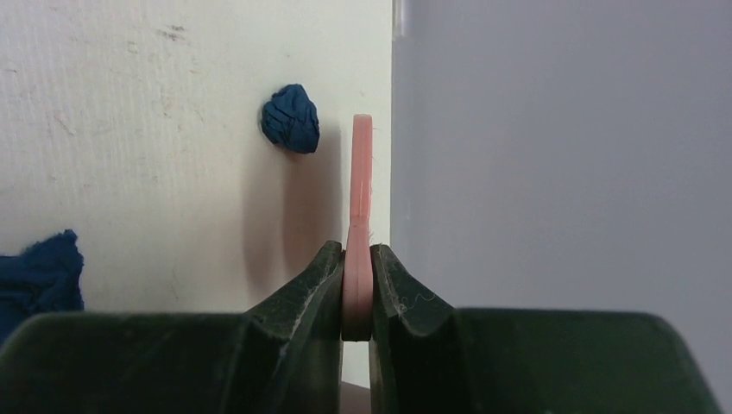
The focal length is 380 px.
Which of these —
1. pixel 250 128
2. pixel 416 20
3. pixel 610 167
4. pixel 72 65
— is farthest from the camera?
pixel 416 20

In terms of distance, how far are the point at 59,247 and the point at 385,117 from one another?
0.892 feet

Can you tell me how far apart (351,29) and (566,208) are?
0.236 metres

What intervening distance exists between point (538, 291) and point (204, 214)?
11.74 inches

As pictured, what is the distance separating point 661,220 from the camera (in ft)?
0.956

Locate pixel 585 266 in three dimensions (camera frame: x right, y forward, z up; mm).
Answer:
(193, 322, -52)

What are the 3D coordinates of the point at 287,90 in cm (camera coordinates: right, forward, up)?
(-4.5, 22.2, 6.9)

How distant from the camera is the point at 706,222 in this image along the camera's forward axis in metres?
0.277

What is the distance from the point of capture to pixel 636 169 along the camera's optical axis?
29.6cm

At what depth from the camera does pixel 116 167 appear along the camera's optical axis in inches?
5.97

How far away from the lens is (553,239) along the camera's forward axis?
0.334 m

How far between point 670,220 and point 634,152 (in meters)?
0.059

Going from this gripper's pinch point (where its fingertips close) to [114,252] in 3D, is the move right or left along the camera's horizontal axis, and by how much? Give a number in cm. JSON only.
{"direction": "left", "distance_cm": 10.0}

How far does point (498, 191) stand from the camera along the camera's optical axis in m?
0.355

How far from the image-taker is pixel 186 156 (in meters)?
0.179

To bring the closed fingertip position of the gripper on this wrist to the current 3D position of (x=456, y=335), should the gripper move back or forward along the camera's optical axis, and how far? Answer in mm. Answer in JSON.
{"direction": "back", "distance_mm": 116}

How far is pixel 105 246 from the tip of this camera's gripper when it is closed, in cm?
10.1

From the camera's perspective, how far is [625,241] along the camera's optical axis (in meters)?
0.305

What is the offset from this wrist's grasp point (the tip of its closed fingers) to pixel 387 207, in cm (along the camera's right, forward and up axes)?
(2.6, 21.7, 1.7)

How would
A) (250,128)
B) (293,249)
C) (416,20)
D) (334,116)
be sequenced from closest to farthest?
(250,128)
(293,249)
(334,116)
(416,20)

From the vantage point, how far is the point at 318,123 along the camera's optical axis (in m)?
0.241

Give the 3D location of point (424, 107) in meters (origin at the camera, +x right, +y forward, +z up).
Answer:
(0.063, 0.386, 0.102)

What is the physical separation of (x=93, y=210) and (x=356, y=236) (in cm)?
10.4

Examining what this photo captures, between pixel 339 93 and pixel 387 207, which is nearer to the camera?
pixel 339 93

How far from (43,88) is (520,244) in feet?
1.141

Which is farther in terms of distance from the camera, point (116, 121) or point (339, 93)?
point (339, 93)

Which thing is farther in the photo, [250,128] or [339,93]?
[339,93]
